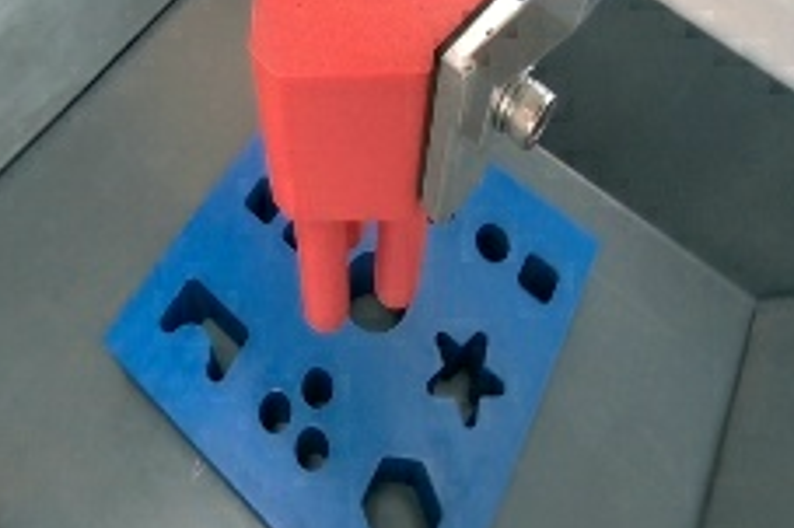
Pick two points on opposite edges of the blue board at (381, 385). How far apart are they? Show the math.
Actual span ≈ 24.1 cm
Edge pixels: (143, 287), (524, 444)
Span in the image = sqrt((524 - 143)^2 + (444 - 287)^2) = 412 px
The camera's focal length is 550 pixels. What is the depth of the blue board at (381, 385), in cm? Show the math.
Distance = focal length * actual span / span in the image = 550 * 24.1 / 412 = 32.2 cm
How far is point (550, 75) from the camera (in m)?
0.43
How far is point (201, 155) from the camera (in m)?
0.45
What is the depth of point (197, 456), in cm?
35.3
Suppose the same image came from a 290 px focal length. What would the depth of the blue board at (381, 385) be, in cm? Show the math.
Distance = focal length * actual span / span in the image = 290 * 24.1 / 412 = 17.0 cm
